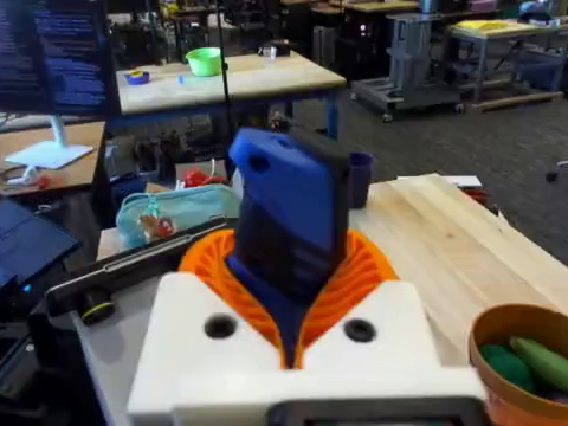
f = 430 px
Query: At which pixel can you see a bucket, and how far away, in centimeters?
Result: (542, 322), 51 cm
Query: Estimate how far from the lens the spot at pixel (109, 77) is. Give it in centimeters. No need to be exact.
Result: 104 cm
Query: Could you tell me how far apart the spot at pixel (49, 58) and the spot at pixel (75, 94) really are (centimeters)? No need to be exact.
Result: 10 cm
